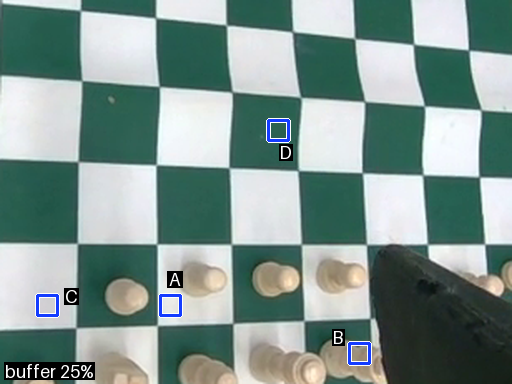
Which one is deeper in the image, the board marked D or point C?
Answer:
the board marked D
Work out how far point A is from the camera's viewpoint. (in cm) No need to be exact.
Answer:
33 centimetres
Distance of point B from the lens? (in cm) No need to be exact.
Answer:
34 centimetres
